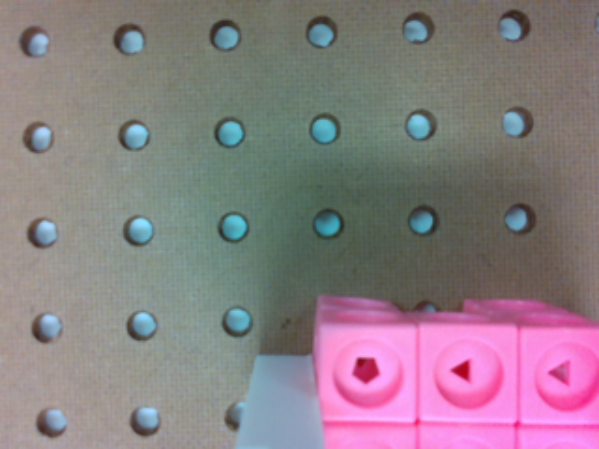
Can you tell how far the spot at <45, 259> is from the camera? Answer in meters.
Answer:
Its depth is about 0.153 m.
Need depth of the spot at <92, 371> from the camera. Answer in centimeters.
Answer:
Somewhere near 15.3 cm.
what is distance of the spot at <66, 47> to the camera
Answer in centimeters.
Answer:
It's 15.2 cm away.
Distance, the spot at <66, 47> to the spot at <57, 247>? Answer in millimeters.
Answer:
Roughly 53 mm.
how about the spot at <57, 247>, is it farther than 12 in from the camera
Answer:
no
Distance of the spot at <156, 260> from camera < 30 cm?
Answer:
yes
